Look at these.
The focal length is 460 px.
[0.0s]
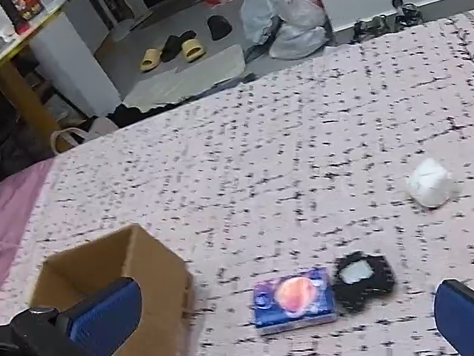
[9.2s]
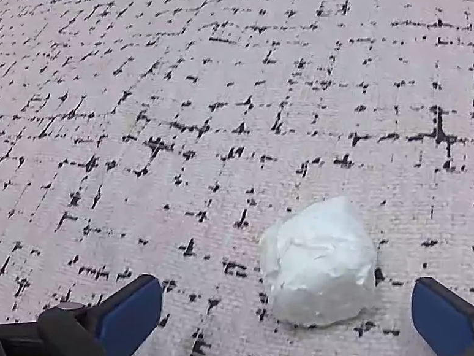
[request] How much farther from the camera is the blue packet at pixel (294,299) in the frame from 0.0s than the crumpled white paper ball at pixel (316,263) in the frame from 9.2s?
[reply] 0.236 m
